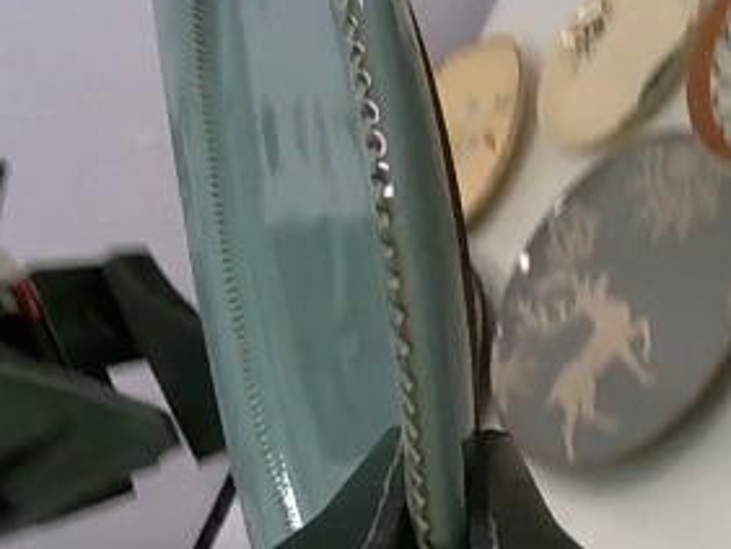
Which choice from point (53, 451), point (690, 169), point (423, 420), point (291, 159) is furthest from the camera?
point (690, 169)

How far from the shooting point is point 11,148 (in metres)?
0.849

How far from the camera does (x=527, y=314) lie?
66.3 cm

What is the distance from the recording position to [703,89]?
57.7 centimetres

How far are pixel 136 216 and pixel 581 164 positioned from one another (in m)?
0.394

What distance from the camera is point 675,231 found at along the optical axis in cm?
58.7

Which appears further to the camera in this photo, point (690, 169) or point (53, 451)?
point (690, 169)

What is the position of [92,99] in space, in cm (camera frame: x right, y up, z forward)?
(-21.9, 14.1, 86.6)

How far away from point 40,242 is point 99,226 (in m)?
0.048

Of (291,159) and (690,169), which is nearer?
(291,159)

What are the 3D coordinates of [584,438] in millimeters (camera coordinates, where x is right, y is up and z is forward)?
(122, -92, 554)

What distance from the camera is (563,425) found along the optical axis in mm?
577

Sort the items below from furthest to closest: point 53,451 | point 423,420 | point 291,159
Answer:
point 53,451 → point 291,159 → point 423,420

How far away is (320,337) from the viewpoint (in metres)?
0.219

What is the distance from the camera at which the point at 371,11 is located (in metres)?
0.107

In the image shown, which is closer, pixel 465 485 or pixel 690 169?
pixel 465 485

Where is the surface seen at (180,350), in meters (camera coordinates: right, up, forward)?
(-0.077, -0.033, 0.442)

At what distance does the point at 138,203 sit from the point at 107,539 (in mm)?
306

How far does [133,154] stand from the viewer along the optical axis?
34.84 inches

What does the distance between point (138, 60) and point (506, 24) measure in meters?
0.312

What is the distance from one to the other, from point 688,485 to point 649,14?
35.4 cm

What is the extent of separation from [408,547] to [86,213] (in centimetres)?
81.5

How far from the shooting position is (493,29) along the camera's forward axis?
91.1 cm
